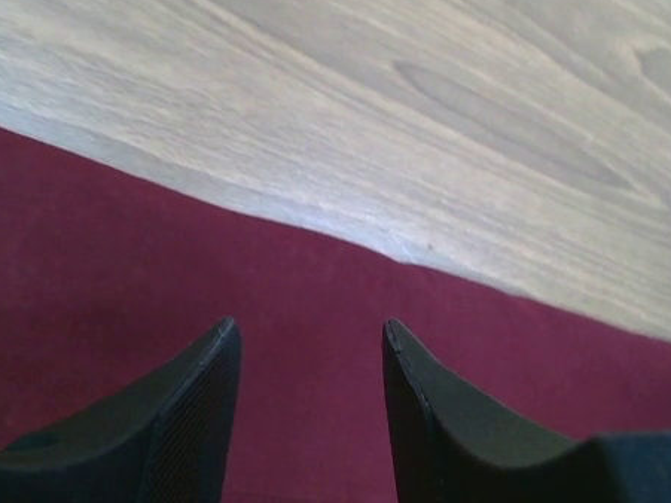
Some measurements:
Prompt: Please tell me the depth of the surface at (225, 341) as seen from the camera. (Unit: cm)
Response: 12.7 centimeters

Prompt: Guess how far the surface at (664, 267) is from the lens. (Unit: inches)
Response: 12.6 inches

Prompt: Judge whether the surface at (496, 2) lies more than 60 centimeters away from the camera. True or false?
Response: false

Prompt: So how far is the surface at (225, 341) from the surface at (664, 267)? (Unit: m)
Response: 0.282 meters

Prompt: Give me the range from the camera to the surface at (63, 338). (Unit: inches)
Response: 7.0 inches

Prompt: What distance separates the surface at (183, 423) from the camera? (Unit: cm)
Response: 8.9 centimeters

